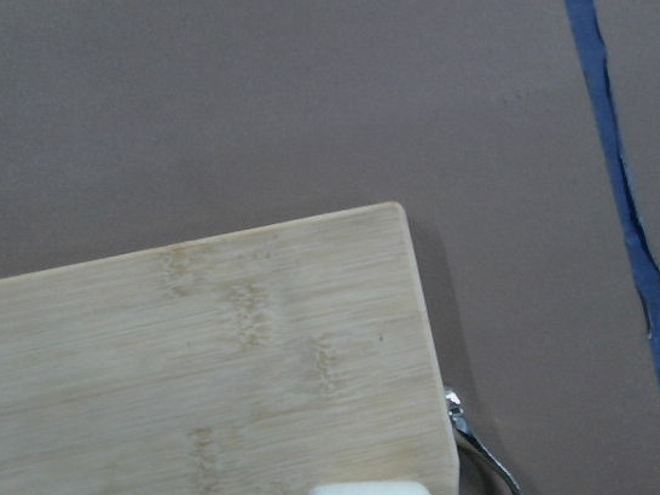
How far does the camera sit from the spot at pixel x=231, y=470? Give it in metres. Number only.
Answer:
0.161
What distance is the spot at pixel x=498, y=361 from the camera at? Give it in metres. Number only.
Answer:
0.184
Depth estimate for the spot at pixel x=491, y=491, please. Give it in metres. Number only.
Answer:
0.178
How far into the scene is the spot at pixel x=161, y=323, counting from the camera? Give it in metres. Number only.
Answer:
0.167
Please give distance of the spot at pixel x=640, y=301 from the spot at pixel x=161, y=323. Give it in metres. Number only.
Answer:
0.155
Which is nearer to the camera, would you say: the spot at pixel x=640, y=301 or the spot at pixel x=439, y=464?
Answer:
spot at pixel x=439, y=464
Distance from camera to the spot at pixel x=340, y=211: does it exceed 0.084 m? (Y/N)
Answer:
Y
